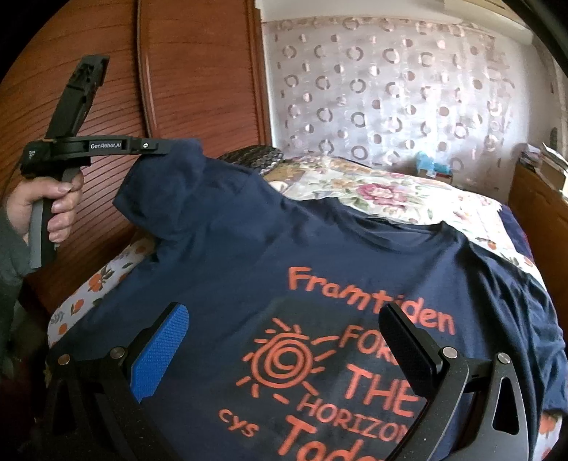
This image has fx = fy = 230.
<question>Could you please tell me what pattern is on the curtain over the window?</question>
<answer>The curtain has a pattern of rings scattered across it.</answer>
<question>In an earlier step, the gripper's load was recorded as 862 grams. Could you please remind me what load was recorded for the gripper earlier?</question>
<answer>862 grams</answer>
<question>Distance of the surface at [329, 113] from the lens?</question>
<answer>Approximately 1758mm.</answer>
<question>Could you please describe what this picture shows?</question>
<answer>A dark navy T-shirt with orange printing is spread out on a bed in a bedroom, with gripper jaws at the bottom of the view and a hand holding a black gripper-like tool at the left.</answer>
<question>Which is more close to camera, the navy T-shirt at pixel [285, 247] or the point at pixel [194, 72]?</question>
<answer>The navy T-shirt.</answer>
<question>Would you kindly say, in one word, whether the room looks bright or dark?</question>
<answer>Bright</answer>
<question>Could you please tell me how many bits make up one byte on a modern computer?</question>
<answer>Eight bits</answer>
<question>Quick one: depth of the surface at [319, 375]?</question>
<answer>Approximately 155mm.</answer>
